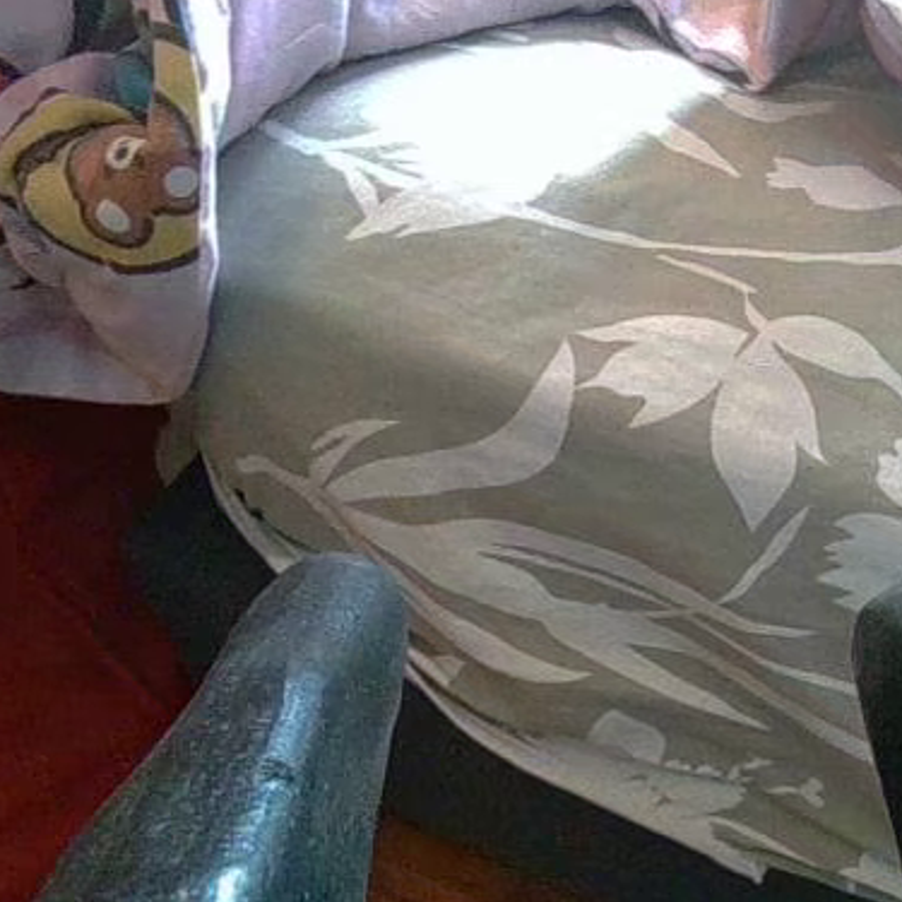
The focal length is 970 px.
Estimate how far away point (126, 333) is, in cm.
31.6
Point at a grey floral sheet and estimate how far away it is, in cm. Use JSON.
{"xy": [665, 362], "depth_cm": 27.7}
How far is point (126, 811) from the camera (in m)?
0.06
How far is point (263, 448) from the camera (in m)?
0.35
